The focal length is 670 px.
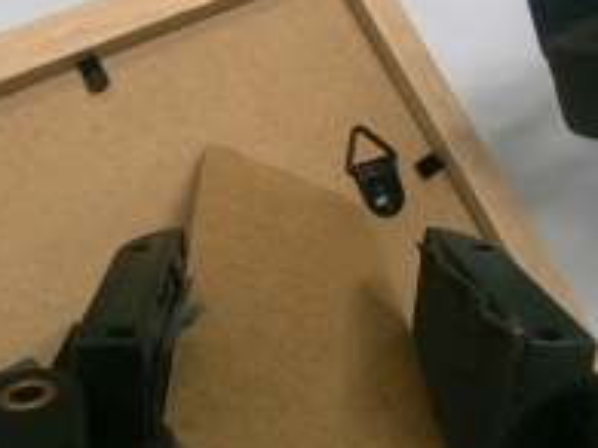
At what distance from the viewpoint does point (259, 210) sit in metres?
0.11

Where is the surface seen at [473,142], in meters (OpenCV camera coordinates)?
(0.038, -0.018, 0.150)

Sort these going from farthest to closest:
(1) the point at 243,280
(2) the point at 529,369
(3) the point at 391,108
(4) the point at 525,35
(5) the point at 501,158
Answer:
1. (4) the point at 525,35
2. (5) the point at 501,158
3. (3) the point at 391,108
4. (1) the point at 243,280
5. (2) the point at 529,369

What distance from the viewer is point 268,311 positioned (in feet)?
0.31

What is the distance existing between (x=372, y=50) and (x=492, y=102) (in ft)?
0.32

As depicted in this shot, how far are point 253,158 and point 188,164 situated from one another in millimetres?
13

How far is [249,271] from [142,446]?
0.116ft

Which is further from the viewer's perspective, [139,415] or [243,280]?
[243,280]

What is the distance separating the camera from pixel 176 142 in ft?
0.40

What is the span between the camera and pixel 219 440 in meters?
0.08

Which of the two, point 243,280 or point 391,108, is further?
point 391,108

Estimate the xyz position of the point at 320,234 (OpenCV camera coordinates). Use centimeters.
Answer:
(0.3, 0.2, 11.1)

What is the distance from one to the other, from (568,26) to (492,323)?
0.10 m

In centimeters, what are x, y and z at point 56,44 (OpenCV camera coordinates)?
(-4.1, -3.1, 11.2)

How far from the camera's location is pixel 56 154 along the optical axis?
110 millimetres

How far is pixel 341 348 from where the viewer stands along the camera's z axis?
0.309ft

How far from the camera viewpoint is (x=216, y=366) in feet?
0.28

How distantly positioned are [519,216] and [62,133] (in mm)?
94

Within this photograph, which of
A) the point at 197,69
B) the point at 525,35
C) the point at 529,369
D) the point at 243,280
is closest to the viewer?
the point at 529,369

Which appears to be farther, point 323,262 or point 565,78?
point 565,78

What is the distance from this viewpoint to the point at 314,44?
0.479 ft

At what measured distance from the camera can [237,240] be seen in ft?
0.33
